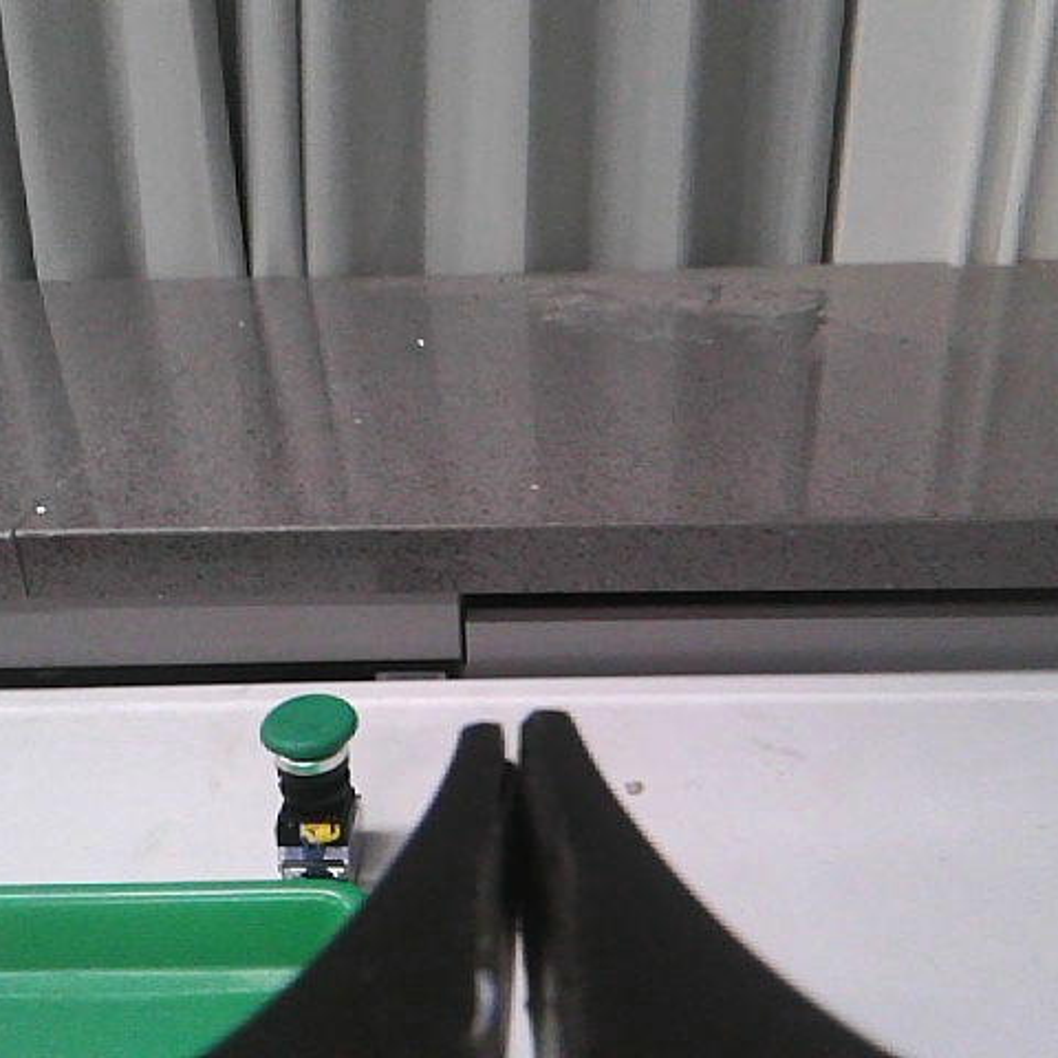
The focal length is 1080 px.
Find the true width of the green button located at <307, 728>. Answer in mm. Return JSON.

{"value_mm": 38}

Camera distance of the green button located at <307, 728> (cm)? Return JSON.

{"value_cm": 42.9}

